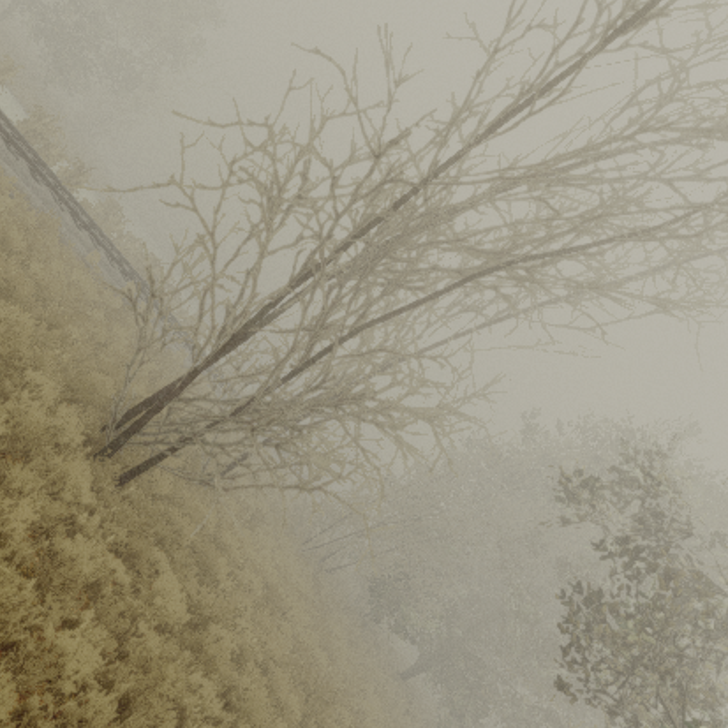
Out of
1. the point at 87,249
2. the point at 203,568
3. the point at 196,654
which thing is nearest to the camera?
the point at 196,654

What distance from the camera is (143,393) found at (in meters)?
12.1

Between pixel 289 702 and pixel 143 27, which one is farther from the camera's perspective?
pixel 143 27

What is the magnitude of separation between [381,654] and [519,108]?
23.8 m

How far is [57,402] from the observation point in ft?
26.3

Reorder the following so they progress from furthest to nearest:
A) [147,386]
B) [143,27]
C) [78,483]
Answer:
[143,27] > [147,386] > [78,483]

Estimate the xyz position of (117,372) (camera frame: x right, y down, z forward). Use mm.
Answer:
(-4975, 187, 10746)

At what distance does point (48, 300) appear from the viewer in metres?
10.6

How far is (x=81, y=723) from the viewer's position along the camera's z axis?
4285 millimetres

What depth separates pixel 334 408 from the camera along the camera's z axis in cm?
886

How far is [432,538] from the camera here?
2357 centimetres

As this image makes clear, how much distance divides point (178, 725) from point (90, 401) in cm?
538

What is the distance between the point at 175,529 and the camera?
30.3ft

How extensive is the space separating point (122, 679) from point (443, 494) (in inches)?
748

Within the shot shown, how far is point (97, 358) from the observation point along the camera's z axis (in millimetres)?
11549

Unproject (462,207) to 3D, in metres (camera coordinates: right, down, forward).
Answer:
(1.55, -2.56, 9.65)

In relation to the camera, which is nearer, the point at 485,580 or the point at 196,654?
the point at 196,654

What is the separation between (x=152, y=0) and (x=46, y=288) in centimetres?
2921

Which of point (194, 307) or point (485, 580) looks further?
point (194, 307)

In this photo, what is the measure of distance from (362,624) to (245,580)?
47.8ft

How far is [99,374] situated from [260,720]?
6.25m

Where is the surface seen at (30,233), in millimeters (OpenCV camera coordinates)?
(-6934, -2704, 10958)

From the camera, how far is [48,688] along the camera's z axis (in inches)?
183
